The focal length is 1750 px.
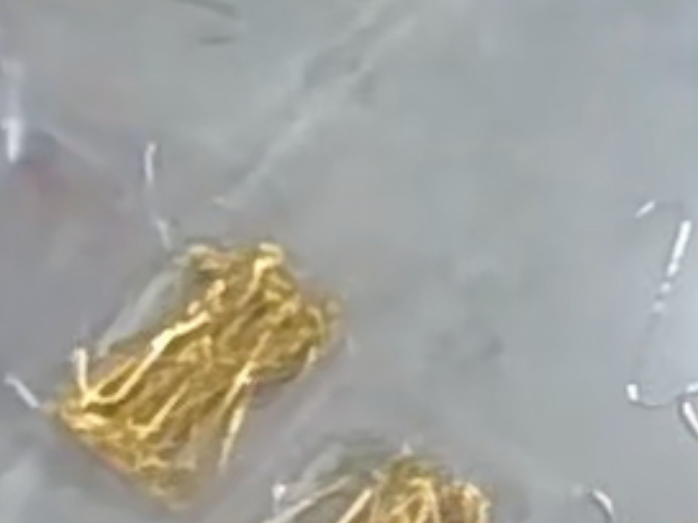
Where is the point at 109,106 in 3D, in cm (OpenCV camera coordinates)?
(-6.7, -4.3, 49.3)

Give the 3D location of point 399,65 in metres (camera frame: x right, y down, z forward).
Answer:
(0.014, -0.056, 0.500)

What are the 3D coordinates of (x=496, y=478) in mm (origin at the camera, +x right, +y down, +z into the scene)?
(37, 54, 432)

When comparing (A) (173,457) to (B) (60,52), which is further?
(B) (60,52)

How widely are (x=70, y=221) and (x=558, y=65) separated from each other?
143mm

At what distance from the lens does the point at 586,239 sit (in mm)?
465

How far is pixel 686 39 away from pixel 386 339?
0.429ft

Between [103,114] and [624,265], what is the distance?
150 millimetres

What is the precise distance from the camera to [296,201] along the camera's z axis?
18.69 inches

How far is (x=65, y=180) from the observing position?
0.481 meters

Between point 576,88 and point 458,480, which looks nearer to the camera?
point 458,480

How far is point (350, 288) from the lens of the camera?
1.493ft

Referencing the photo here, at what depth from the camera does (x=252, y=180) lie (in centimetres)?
47.9

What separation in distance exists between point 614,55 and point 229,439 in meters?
0.161

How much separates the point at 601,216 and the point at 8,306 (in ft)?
0.521

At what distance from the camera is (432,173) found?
47.8cm

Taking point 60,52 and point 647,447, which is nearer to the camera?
point 647,447

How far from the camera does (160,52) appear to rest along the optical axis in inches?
19.77

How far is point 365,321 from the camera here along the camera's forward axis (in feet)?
1.483

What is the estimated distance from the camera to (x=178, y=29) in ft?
1.661

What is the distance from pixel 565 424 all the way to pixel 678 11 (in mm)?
138
